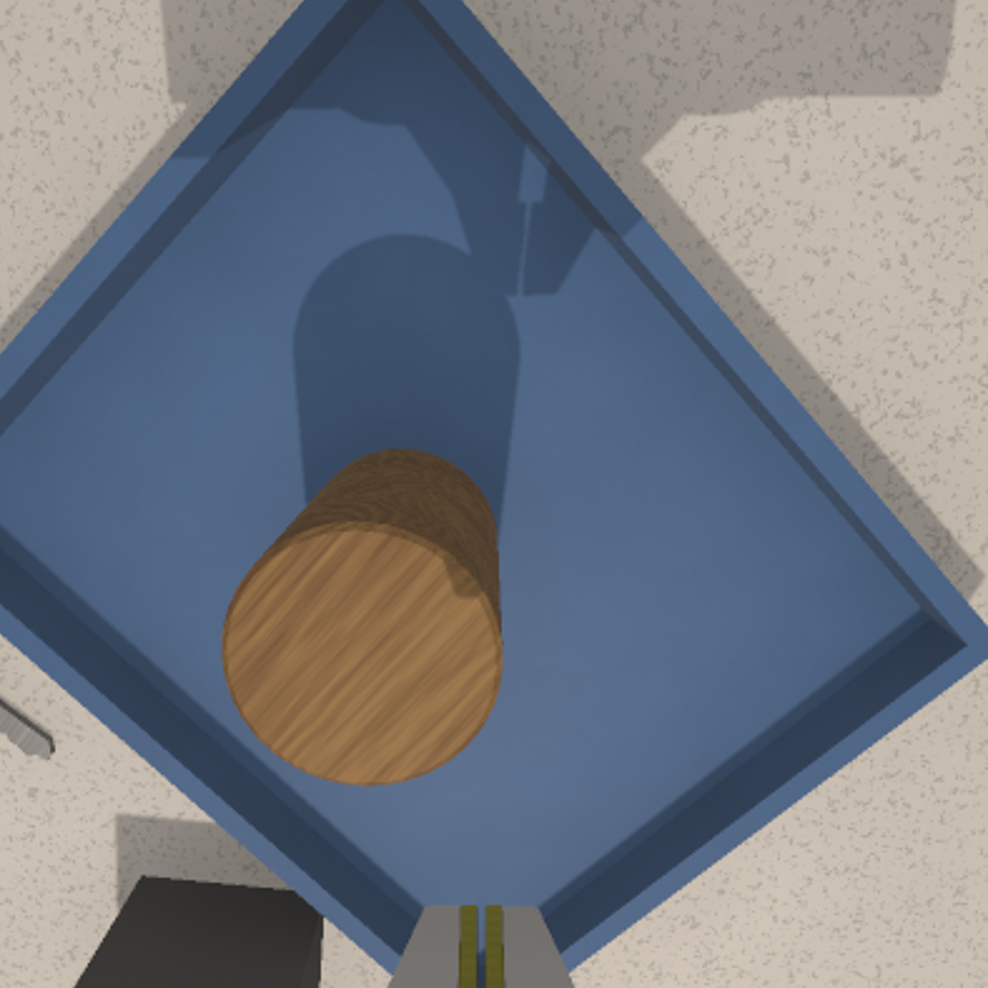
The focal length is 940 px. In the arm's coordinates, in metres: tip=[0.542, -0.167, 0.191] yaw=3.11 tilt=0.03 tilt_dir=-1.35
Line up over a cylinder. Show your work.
Cylinder: pixel (372, 623)
Where the gripper would land: (484, 599)
Error right in the picture ≈ -0.019 m
Error up in the picture ≈ 0.023 m (measured parallel to the ground, though from here the point appears below the landing spot)
Picture right, in the arm's axes = (cos(yaw), sin(yaw)) = (cos(3.11), sin(3.11)) = (-1.000, 0.032)
Picture up, in the arm's axes = (-sin(yaw), cos(yaw)) = (-0.032, -1.000)
Move = error right · picture right + error up · picture up = -0.019 · (-1.000, 0.032) + 0.023 · (-0.032, -1.000) = (0.018, -0.024) m
Goal = tip + move = (0.542, -0.167) + (0.018, -0.024) = (0.560, -0.191) m
Distance to move = √(0.018² + (-0.024)²) = 0.030 m
Lined up before moving (within 0.02 m)? 0.030 ≥ 0.02, so no
